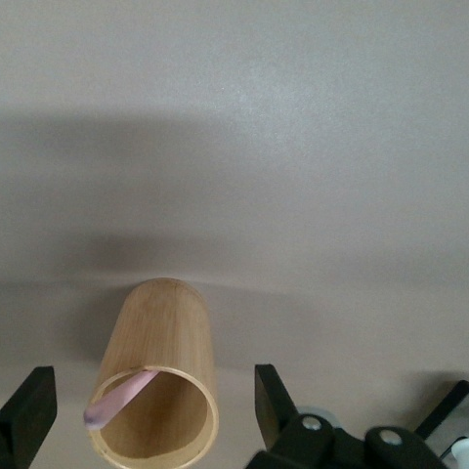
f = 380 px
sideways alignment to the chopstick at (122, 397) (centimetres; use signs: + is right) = -2.2
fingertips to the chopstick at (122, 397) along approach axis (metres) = 0.047
